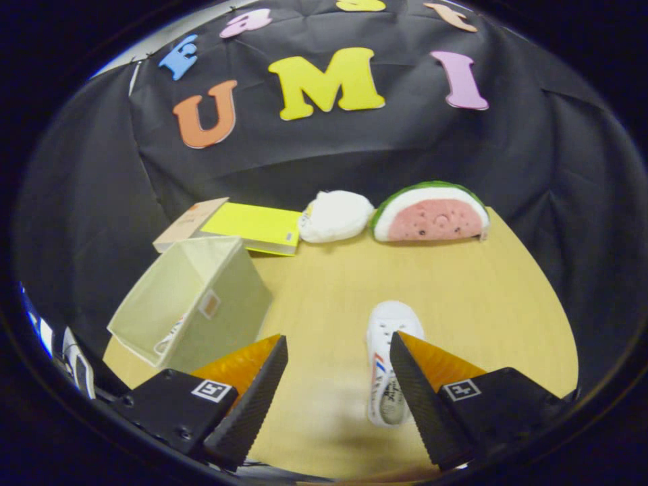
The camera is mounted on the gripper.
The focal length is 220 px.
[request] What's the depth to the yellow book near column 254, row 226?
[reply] ~55.1 centimeters
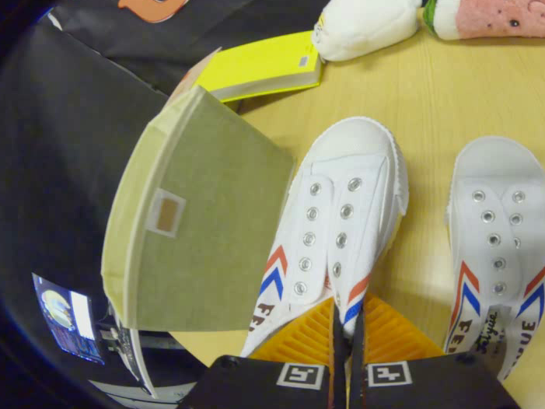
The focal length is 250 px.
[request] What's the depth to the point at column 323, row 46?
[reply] ~29.5 centimeters
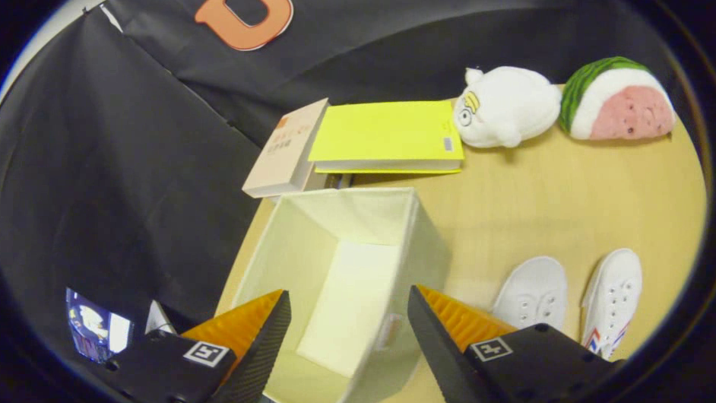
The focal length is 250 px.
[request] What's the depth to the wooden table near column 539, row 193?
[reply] ~29.1 centimeters
